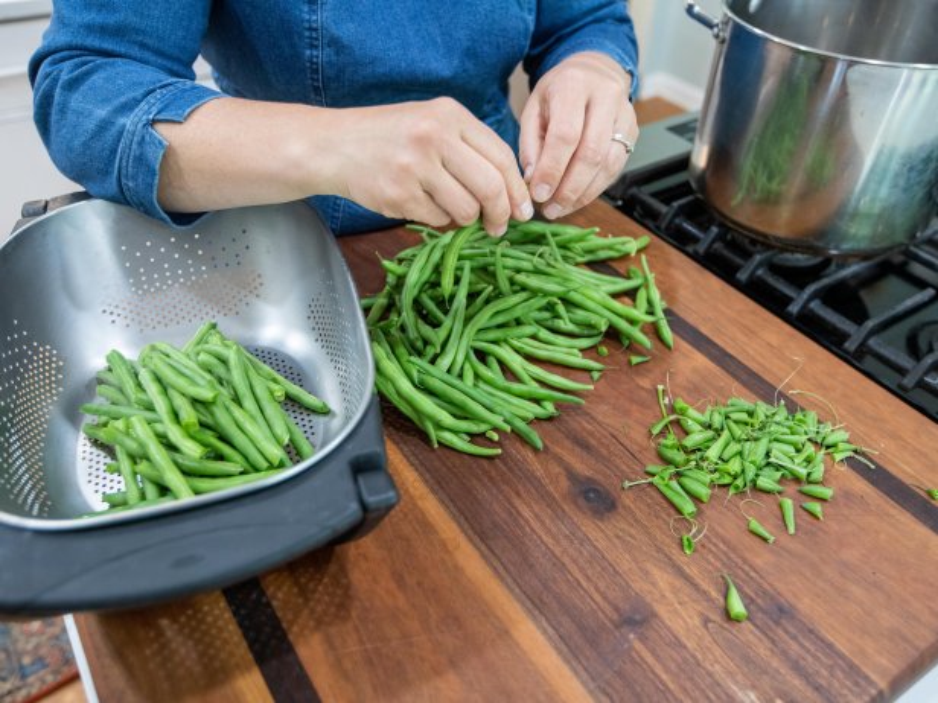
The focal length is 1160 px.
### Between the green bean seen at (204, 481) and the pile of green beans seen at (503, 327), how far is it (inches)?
Just about 11.7 inches.

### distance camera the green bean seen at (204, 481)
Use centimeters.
78.8 centimeters, roughly.

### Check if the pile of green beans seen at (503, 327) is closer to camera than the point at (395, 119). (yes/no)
No.

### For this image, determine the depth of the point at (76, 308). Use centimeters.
It's about 90.3 centimeters away.

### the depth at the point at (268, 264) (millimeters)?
Roughly 938 millimeters from the viewpoint.

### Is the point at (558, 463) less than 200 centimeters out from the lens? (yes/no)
Yes.

